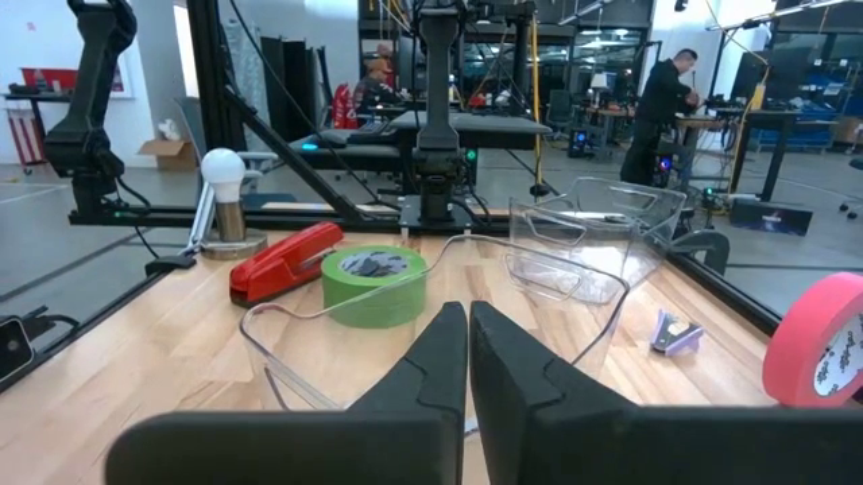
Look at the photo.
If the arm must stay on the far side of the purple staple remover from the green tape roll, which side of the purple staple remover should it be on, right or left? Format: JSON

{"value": "right"}

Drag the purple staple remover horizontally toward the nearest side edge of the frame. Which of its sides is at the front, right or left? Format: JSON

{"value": "right"}

